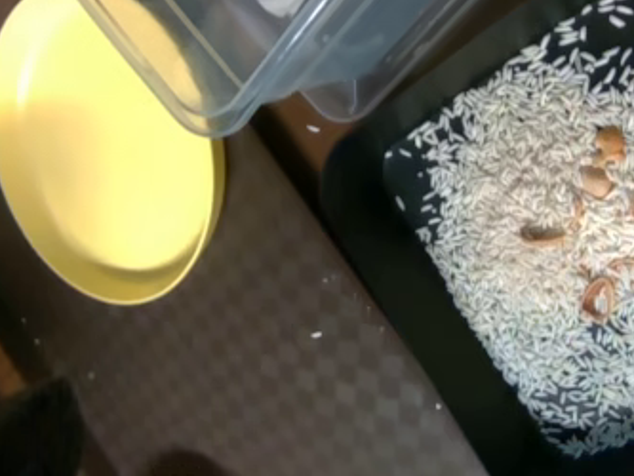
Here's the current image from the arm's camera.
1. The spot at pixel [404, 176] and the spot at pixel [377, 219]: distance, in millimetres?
24 mm
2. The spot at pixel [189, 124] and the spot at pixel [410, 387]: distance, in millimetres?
176 mm
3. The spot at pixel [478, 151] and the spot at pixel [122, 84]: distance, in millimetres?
210 mm
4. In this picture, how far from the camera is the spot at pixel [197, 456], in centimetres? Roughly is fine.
42 cm
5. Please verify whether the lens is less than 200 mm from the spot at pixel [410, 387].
nope
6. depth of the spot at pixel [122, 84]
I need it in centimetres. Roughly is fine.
36 cm
